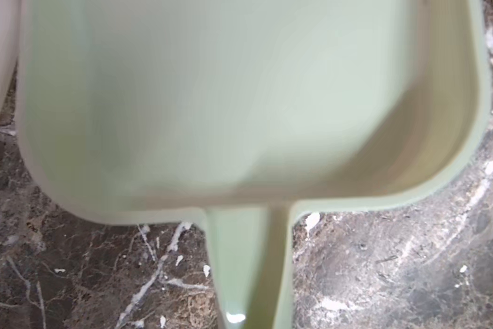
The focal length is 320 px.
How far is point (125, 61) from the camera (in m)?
0.107
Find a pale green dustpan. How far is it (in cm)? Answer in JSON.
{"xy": [255, 75], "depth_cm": 10.5}
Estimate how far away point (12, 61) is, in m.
0.253
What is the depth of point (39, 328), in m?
0.271
